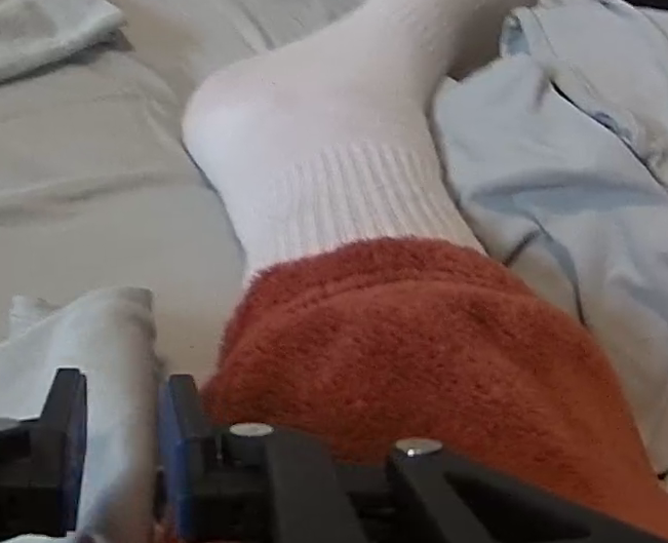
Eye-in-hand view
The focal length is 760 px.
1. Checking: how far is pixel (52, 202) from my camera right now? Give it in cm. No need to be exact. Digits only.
28
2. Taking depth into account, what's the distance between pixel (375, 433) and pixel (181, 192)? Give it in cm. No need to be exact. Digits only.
17
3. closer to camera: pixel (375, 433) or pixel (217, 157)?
pixel (375, 433)
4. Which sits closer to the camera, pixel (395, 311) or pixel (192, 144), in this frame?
pixel (395, 311)
